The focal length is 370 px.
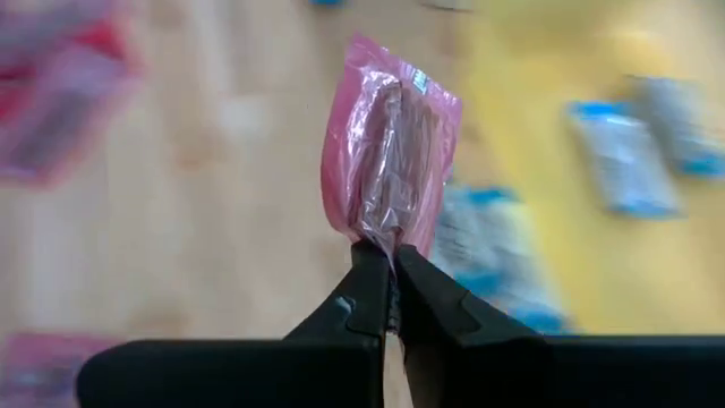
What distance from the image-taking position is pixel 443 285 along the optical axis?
0.08 meters

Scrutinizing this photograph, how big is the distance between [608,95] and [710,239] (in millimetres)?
118

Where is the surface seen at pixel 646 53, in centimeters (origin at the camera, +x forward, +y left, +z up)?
(29.0, -22.7, 11.7)

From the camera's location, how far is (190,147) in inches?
10.21

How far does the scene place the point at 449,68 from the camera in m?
0.28

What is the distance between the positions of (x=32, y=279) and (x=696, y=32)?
0.48 metres

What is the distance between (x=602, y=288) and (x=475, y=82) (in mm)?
166

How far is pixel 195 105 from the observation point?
0.893 ft

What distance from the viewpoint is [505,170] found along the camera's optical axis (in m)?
0.25

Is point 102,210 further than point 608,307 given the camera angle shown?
Yes

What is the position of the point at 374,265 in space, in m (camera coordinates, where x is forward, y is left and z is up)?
(0.087, -0.004, -0.015)

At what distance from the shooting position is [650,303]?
8.70 inches

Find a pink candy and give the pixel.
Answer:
(391,159)

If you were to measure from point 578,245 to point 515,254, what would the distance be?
52 millimetres

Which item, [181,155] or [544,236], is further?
[181,155]

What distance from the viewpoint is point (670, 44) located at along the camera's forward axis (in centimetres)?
28.6

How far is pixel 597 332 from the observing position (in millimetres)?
215

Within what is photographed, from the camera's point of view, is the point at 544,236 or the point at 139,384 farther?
the point at 544,236
